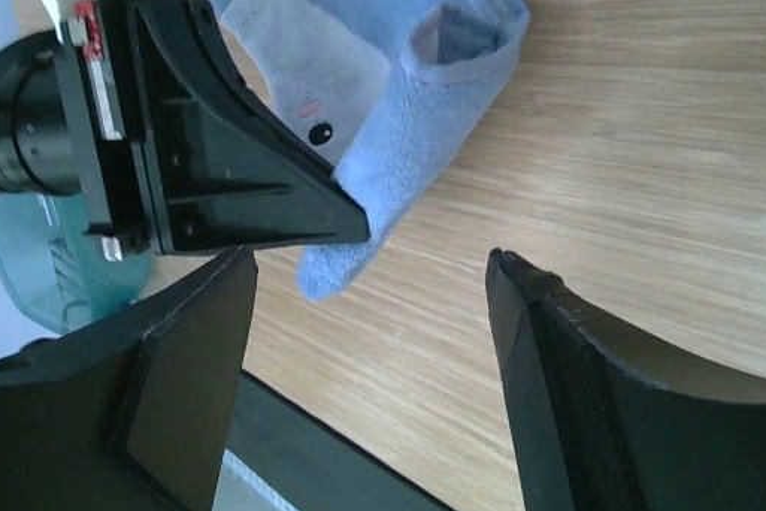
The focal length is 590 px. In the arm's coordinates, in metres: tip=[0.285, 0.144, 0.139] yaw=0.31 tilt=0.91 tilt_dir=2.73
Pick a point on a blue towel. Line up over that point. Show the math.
Blue towel: at (380, 21)
Spot straight below the gripper: (591, 164)
Offset right in the picture ≈ -0.101 m
Offset up in the picture ≈ 0.052 m
Picture right, in the arm's axes = (cos(yaw), sin(yaw)) = (cos(0.31), sin(0.31)) = (0.952, 0.305)
Picture up, in the arm's axes = (-sin(yaw), cos(yaw)) = (-0.305, 0.952)
Move = offset right × picture right + offset up × picture up = -0.101 × (0.952, 0.305) + 0.052 × (-0.305, 0.952) = (-0.112, 0.019) m
Target = tip + move = (0.285, 0.144) + (-0.112, 0.019) = (0.173, 0.163) m
Distance to move = √((-0.112)² + 0.019²) = 0.114 m
Already lined up (within 0.02 m)? 0.114 ≥ 0.02, so no
